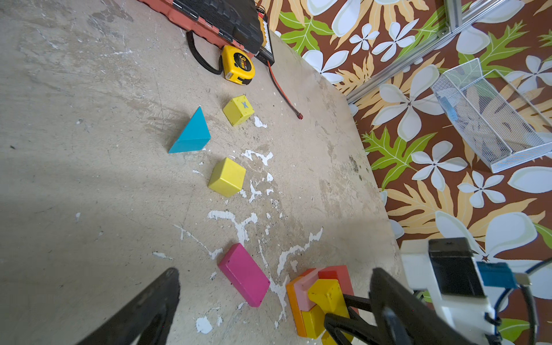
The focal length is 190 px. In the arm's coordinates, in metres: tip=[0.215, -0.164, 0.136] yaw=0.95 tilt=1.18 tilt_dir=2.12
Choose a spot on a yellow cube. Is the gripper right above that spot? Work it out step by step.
Yellow cube: at (228, 173)
Going straight down, the gripper lands at: (174, 291)
Offset right in the image ≈ 0.022 m
Offset up in the image ≈ 0.110 m
Image right, in the arm's axes = (cos(yaw), sin(yaw)) = (cos(0.95), sin(0.95)) = (0.582, 0.813)
Image up, in the arm's axes = (-sin(yaw), cos(yaw)) = (-0.813, 0.582)
Move = offset right * image right + offset up * image up = 0.022 * (0.582, 0.813) + 0.110 * (-0.813, 0.582) = (-0.077, 0.082) m
Target = tip + move = (0.215, -0.164) + (-0.077, 0.082) = (0.138, -0.082) m
Distance to move = sqrt((-0.077)^2 + 0.082^2) = 0.112 m
Lined up (within 0.02 m)? 0.112 >= 0.02, so no
